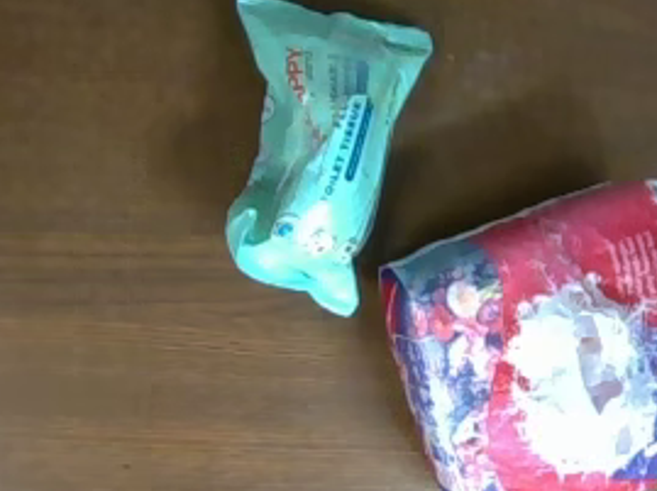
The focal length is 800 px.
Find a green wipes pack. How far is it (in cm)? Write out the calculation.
Position in the image: (338, 62)
Opposite edges: (274, 284), (336, 15)
Span in pixels = sqrt((336 - 274)^2 + (284 - 15)^2) = 276 px
Actual span ≈ 11.2 cm
Distance = focal length * actual span / span in pixels = 800 * 11.2 / 276 = 32.5 cm
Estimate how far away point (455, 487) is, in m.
0.34
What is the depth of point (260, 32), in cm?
32.0
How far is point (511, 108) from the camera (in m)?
0.36
